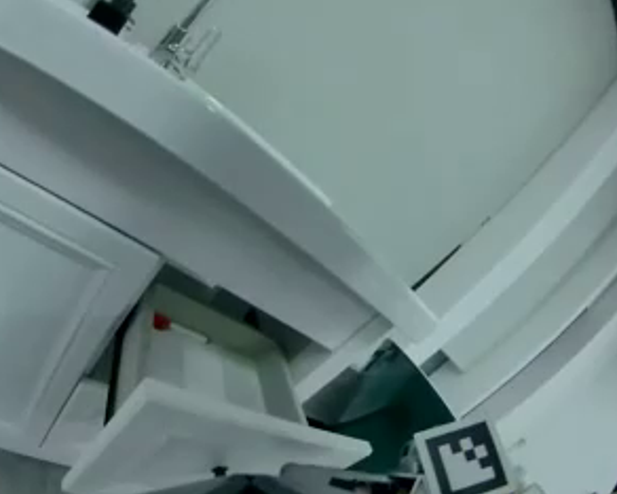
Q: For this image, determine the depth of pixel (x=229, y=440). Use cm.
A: Its depth is about 22.8 cm.
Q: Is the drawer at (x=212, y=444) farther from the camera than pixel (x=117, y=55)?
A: yes
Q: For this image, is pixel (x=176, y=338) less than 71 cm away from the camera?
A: yes
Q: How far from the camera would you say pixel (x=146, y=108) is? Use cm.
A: Roughly 20.9 cm.
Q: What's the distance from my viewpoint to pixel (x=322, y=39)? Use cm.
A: Somewhere near 84.3 cm.
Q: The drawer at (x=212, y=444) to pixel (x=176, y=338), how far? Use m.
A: ~0.222 m
